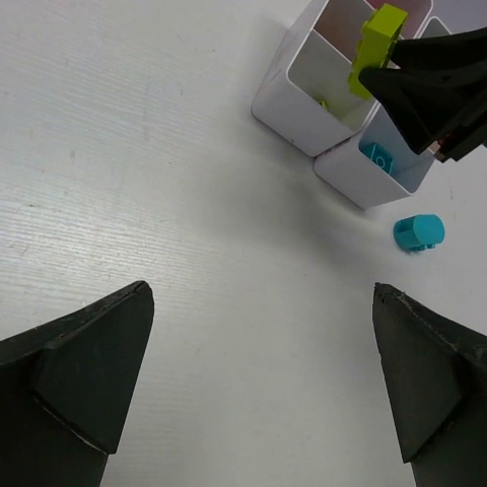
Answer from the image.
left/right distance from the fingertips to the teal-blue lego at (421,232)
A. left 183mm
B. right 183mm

B.

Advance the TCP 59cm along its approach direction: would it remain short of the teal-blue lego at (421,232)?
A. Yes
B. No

B.

